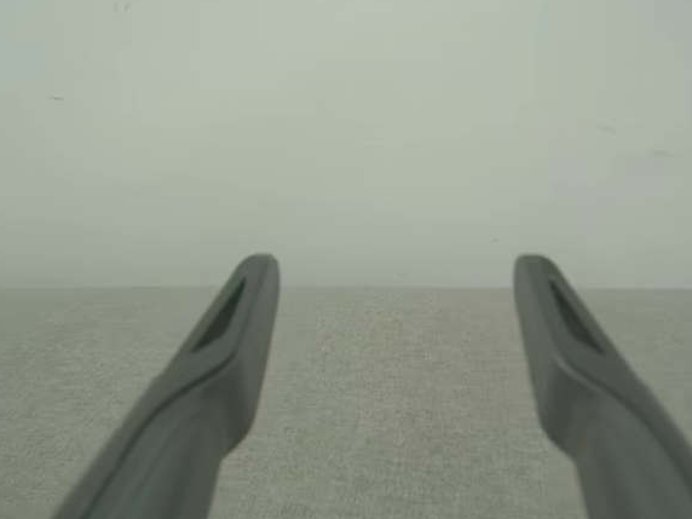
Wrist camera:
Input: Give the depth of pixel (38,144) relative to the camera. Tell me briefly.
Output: Close to 73.1 centimetres.
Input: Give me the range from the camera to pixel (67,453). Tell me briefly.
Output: 34.7 centimetres.
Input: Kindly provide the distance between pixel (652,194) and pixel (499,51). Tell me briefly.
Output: Best guess: 21.4 centimetres.
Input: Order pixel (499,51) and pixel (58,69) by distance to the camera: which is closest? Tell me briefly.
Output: Looks like pixel (499,51).
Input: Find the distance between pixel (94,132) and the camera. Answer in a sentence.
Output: It's roughly 70.5 centimetres from the lens.
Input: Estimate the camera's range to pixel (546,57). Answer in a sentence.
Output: I'd estimate 55.3 centimetres.
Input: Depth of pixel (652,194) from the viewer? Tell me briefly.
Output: Around 58.0 centimetres.
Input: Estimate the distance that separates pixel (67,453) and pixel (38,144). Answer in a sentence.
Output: They're about 50.5 centimetres apart.
